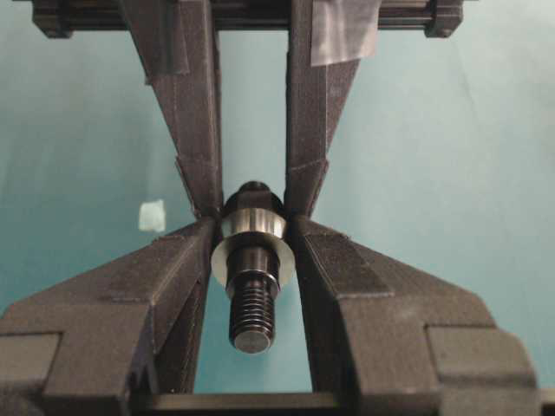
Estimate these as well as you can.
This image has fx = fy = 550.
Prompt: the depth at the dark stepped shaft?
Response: 5.8 inches.

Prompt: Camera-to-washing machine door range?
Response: I can't find the washing machine door in this picture.

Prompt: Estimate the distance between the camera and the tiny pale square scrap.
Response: 10.4 inches.

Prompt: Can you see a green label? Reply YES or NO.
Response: NO.

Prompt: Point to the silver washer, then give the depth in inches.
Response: (220, 262), 6.5 inches

